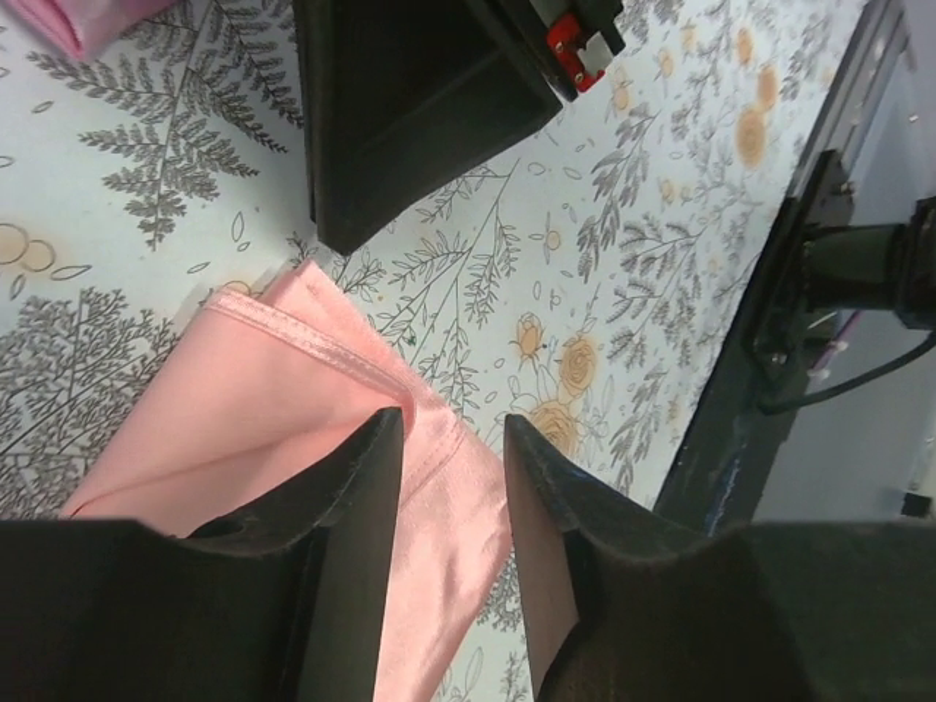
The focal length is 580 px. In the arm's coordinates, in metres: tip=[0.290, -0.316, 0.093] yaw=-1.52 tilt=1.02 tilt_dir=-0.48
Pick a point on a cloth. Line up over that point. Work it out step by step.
Cloth: pixel (271, 379)
Going straight down, the gripper lands at: (350, 402)
Offset right in the picture ≈ -0.026 m
Offset up in the picture ≈ 0.008 m
Picture right, in the arm's axes = (cos(yaw), sin(yaw)) = (cos(-1.52), sin(-1.52)) = (0.051, -0.999)
Picture up, in the arm's axes = (-sin(yaw), cos(yaw)) = (0.999, 0.051)
Move = offset right * picture right + offset up * picture up = -0.026 * (0.051, -0.999) + 0.008 * (0.999, 0.051) = (0.007, 0.026) m
Goal = tip + move = (0.290, -0.316) + (0.007, 0.026) = (0.297, -0.290) m
Length of the move = sqrt(0.007^2 + 0.026^2) = 0.027 m
Lined up to begin with (within 0.02 m)? 0.027 >= 0.02, so no
